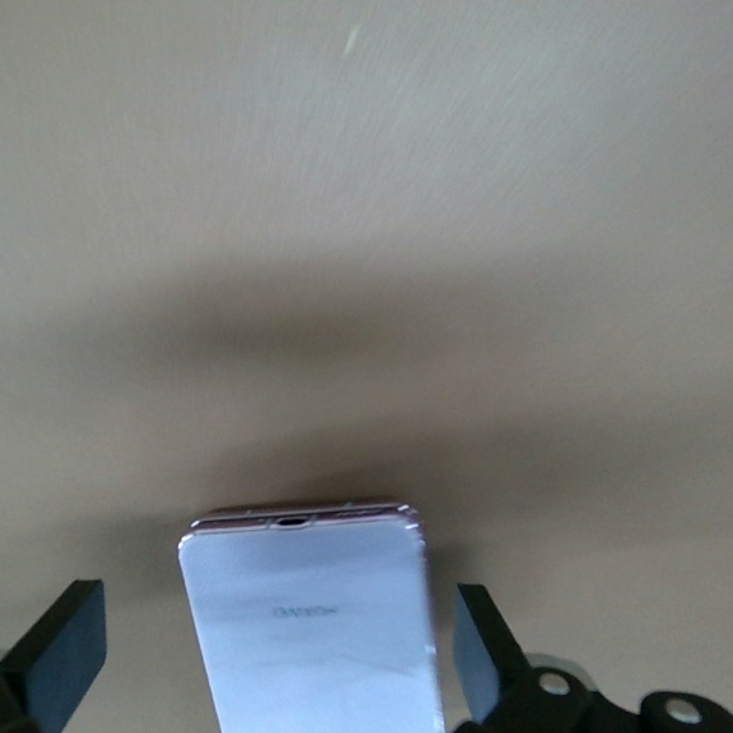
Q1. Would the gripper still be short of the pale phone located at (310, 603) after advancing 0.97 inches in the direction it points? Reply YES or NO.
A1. NO

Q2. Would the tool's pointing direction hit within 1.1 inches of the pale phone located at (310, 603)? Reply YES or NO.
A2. YES

